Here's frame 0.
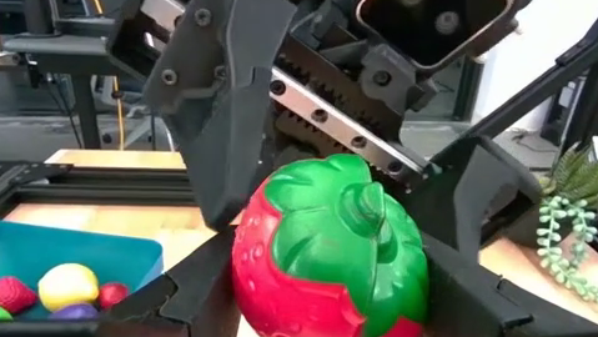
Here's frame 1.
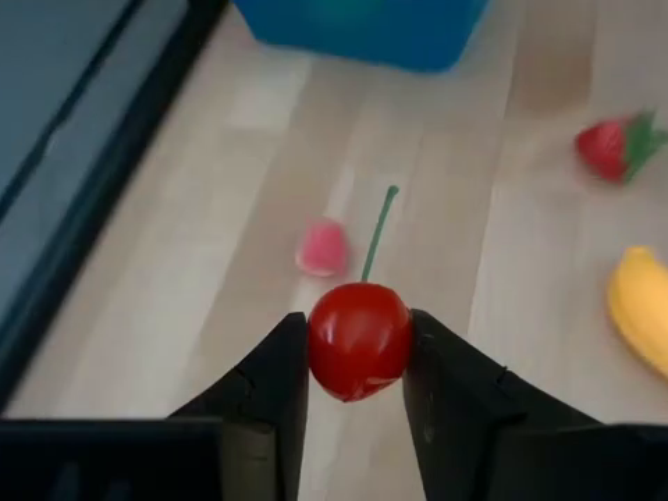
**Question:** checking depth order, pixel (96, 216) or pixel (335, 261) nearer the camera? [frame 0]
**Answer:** Pixel (335, 261)

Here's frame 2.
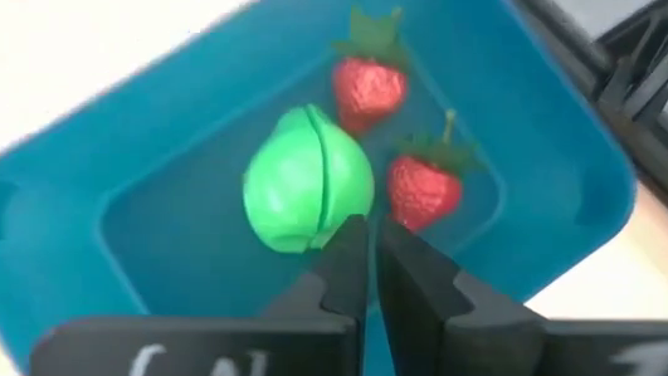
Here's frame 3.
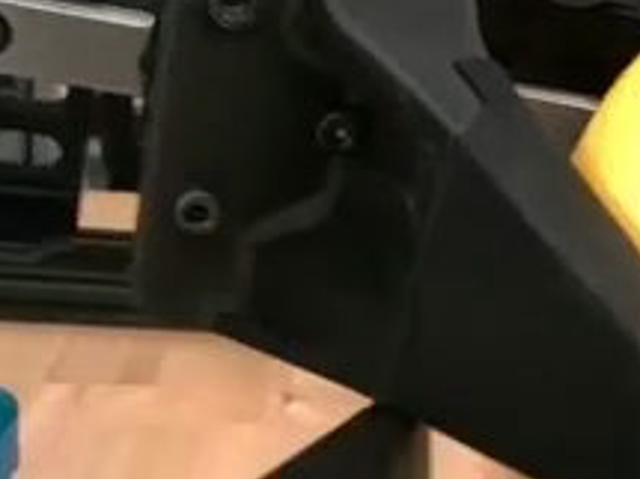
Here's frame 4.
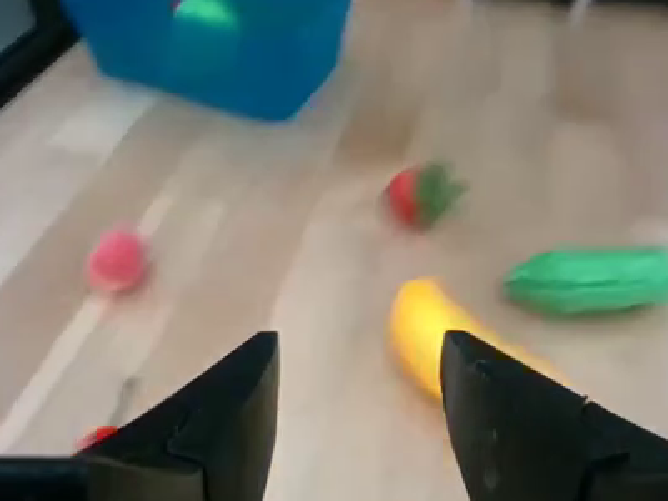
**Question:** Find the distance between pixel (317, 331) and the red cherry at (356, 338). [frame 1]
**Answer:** 0.9 cm

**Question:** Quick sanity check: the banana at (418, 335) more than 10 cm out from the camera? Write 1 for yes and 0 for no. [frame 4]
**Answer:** 1

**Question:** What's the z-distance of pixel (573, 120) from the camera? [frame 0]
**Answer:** 50.9 cm

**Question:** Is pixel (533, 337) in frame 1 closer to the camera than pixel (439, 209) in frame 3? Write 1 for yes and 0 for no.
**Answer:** 0

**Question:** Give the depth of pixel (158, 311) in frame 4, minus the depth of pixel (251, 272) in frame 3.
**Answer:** 14.5 cm

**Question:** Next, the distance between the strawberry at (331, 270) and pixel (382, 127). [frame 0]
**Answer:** 10.7 cm

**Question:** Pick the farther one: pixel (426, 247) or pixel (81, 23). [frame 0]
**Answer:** Pixel (81, 23)

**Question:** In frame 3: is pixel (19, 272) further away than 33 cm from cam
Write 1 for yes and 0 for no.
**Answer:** 1

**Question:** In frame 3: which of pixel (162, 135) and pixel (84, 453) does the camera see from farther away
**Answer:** Pixel (84, 453)

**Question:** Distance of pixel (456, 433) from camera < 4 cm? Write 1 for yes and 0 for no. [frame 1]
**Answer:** 0

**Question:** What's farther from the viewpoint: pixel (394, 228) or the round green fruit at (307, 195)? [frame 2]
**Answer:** The round green fruit at (307, 195)

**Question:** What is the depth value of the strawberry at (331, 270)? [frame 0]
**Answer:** 7.2 cm

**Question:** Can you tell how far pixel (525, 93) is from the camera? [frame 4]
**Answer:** 41.8 cm

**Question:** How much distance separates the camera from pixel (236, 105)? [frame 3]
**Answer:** 11.3 cm

